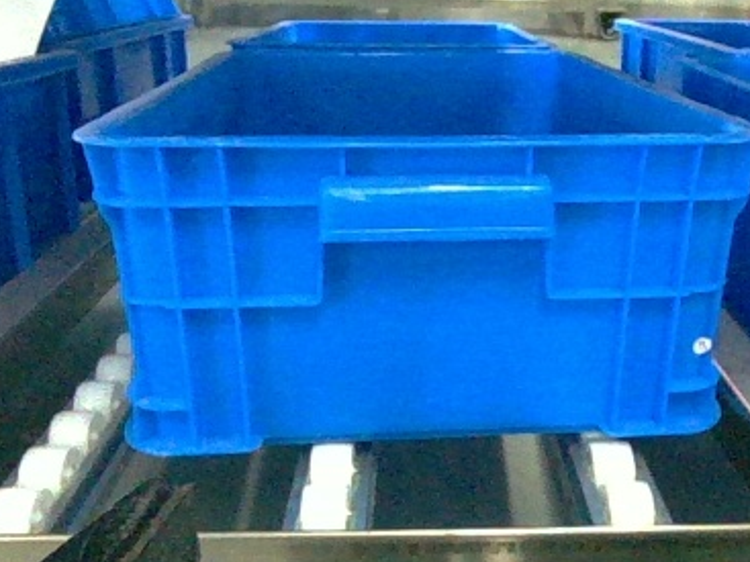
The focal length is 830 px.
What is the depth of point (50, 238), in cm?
70.8
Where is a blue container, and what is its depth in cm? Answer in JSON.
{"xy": [364, 240], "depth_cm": 36.1}
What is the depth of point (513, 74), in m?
0.779
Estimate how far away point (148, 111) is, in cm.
44.5
